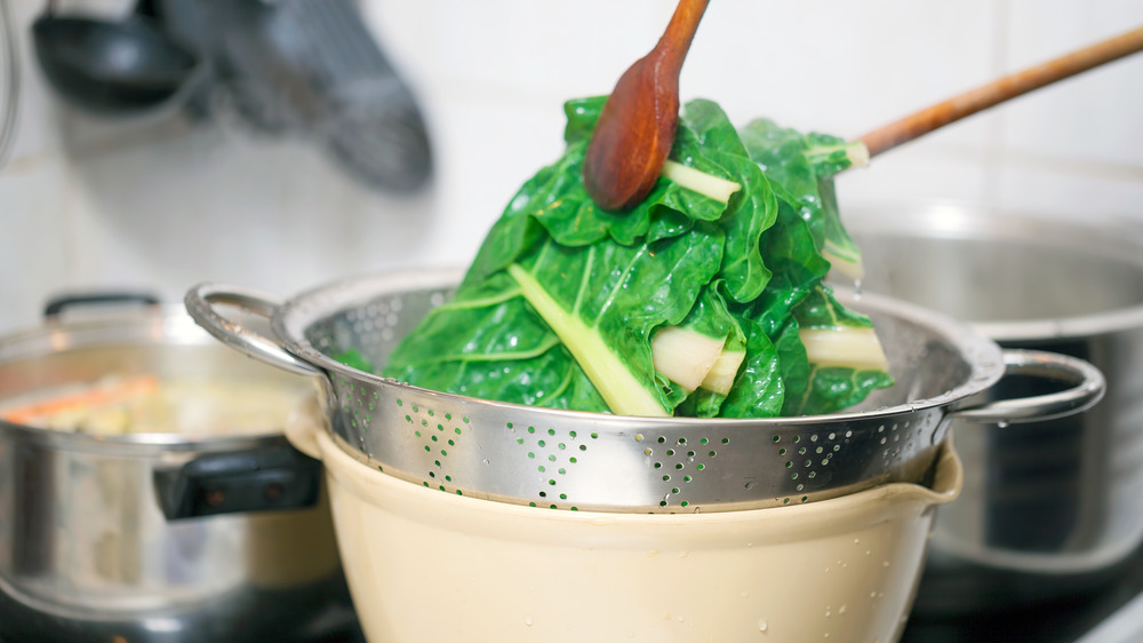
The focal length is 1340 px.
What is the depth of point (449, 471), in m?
0.450
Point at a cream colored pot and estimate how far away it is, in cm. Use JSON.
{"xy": [621, 562], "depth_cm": 43.7}
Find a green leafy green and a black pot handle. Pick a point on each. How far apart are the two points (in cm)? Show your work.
Green leafy green: pixel (661, 283), depth ≈ 47.4 cm
Black pot handle: pixel (239, 483), depth ≈ 55.8 cm
Offset in the image plane ≈ 18.9 cm
Depth offset = 55.8 - 47.4 = 8.4 cm
Straight-line distance = √(offset in the image plane² + depth offset²) = √(18.9² + 8.4²) = 20.7 cm
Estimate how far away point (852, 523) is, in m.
0.451
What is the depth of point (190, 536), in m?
0.576
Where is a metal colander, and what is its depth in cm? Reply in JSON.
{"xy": [632, 443], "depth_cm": 42.3}
